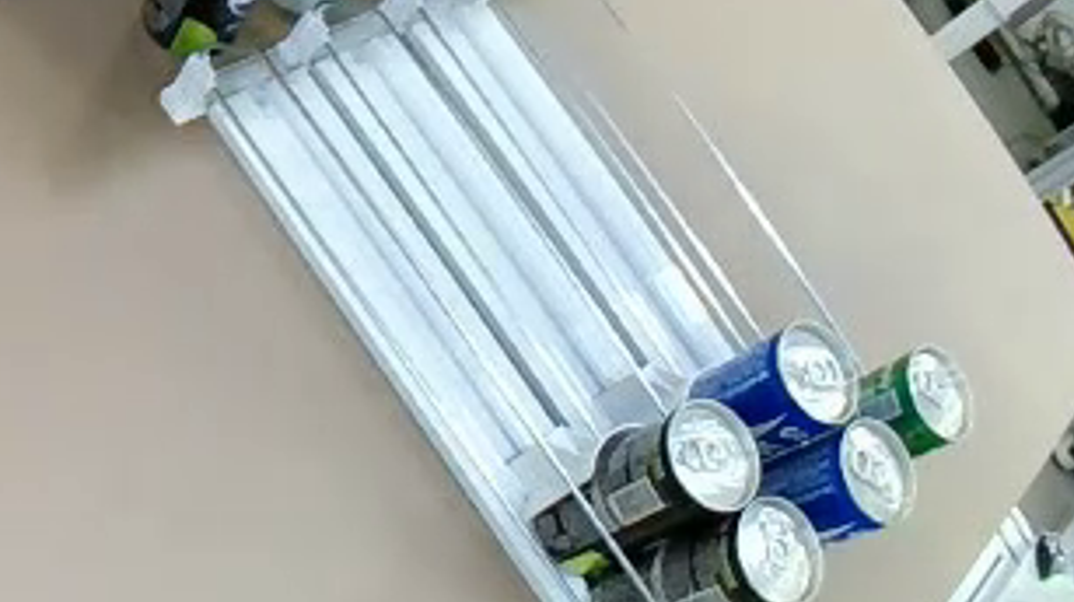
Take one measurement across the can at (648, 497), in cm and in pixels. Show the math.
Actual size ~ 5.2 cm
Endpoints: (621, 430), (663, 534)
Size in pixels = sqrt((663 - 621)**2 + (534 - 430)**2) = 112 px
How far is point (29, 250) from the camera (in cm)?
56.5
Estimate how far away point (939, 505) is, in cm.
79.7
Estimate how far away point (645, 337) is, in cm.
71.0
